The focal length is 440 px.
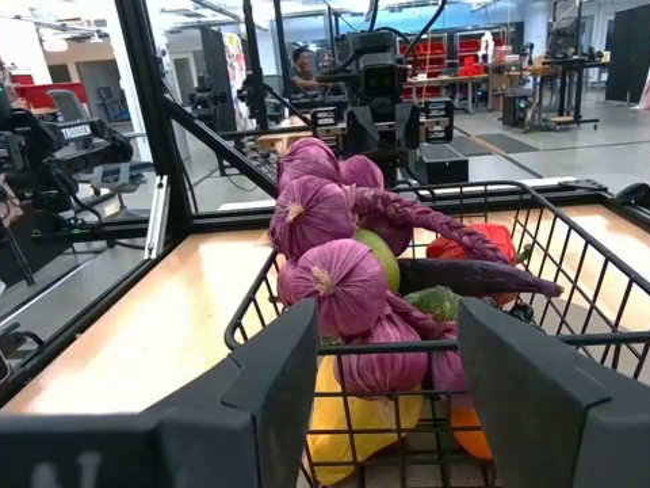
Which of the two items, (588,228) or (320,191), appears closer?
(320,191)

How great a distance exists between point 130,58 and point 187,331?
482 millimetres

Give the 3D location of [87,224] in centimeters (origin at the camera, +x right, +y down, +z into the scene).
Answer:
(-46.1, -3.8, 87.1)

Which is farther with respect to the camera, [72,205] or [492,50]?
[492,50]

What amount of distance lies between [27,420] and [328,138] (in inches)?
21.69

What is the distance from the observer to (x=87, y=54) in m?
4.733

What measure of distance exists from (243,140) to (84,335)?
1.882 m

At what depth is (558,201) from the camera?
2.374 feet

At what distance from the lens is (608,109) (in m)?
5.749

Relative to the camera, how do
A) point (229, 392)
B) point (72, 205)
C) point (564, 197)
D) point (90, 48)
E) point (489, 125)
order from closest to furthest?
1. point (229, 392)
2. point (564, 197)
3. point (72, 205)
4. point (90, 48)
5. point (489, 125)

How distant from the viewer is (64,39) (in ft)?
15.225

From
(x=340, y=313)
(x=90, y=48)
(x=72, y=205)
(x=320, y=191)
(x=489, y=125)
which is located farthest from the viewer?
(x=489, y=125)

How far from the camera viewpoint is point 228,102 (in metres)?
2.478

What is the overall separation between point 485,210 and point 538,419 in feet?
2.293

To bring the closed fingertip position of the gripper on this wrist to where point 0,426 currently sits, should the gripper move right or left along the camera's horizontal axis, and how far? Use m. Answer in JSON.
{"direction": "left", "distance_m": 0.043}

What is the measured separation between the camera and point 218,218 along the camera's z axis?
841 mm

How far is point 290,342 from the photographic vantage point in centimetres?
7.7

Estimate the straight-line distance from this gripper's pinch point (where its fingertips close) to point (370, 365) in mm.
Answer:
118

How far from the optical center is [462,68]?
509.9 centimetres

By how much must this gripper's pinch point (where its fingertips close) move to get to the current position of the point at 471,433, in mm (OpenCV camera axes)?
(70, 95, 145)

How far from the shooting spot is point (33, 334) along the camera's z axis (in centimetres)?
47.7

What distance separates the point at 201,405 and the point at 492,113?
636.3cm

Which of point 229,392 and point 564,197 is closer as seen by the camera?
point 229,392

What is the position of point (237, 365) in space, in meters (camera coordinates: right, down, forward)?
(-0.014, 0.019, 0.070)

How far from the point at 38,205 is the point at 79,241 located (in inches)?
3.67

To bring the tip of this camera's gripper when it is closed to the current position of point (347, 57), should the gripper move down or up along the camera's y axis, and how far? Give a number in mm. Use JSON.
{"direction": "up", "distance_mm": 273}

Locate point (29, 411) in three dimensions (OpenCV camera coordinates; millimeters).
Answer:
(-257, 146, 392)
